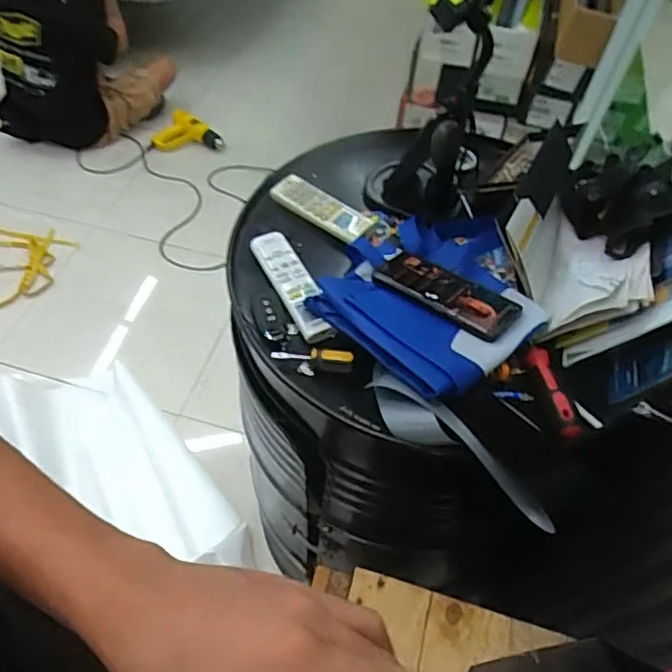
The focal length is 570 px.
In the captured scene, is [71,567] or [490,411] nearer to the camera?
[71,567]

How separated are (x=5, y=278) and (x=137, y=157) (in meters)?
0.758

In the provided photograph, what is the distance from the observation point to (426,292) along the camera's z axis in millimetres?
672

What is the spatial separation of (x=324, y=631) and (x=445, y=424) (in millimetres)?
347

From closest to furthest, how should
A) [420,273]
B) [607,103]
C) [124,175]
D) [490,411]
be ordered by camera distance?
1. [490,411]
2. [420,273]
3. [607,103]
4. [124,175]

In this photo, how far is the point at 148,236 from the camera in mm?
2081

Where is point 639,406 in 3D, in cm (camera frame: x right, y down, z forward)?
(32.1, 7.4, 61.4)

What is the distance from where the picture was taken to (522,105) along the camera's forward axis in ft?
6.744

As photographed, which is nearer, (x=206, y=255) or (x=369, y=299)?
(x=369, y=299)

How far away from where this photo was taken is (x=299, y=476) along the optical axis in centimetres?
78.4

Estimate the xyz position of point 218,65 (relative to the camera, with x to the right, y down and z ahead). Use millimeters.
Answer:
(-525, -1208, 2548)

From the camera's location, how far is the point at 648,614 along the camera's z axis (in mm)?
639

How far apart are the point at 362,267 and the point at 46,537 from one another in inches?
20.08

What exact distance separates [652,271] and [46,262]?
1.930 meters

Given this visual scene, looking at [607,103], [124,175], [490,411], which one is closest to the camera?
[490,411]

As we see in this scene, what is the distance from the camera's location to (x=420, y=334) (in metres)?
0.622

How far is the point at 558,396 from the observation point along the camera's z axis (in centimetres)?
62.0

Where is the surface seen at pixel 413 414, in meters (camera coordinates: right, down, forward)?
(0.081, 0.082, 0.603)

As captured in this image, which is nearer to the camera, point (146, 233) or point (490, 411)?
point (490, 411)

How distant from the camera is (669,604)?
2.010 ft

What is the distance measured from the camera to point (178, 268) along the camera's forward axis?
1.993 m

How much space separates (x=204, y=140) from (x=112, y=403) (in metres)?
1.240

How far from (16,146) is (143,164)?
56.4 cm
